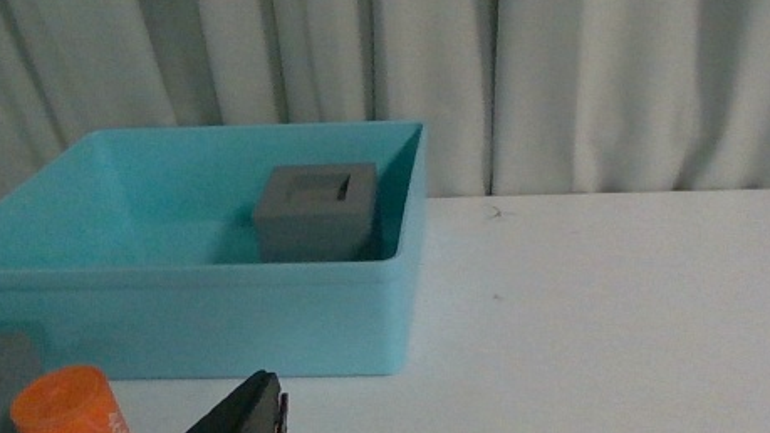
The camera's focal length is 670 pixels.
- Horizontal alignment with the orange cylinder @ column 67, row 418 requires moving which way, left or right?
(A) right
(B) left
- (B) left
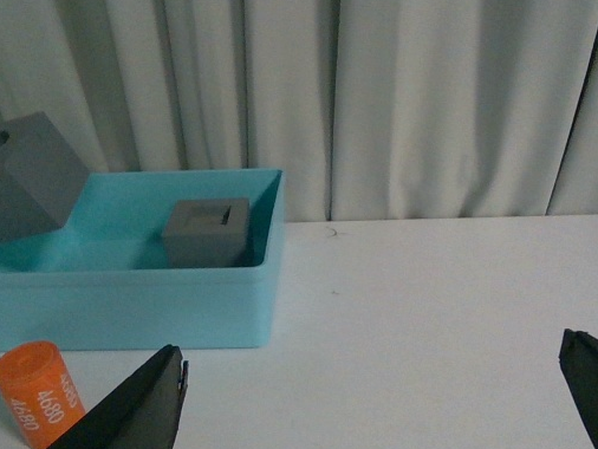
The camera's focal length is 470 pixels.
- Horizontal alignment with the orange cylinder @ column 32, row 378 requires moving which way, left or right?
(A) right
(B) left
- (B) left
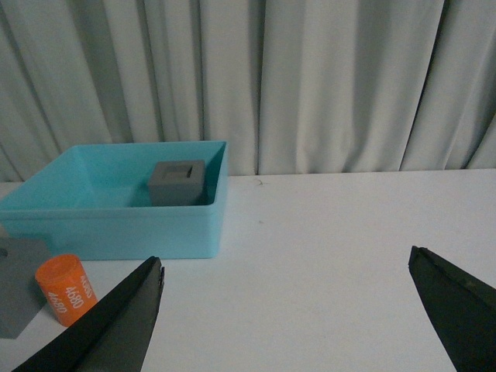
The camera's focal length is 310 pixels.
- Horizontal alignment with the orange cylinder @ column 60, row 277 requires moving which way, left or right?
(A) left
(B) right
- (A) left
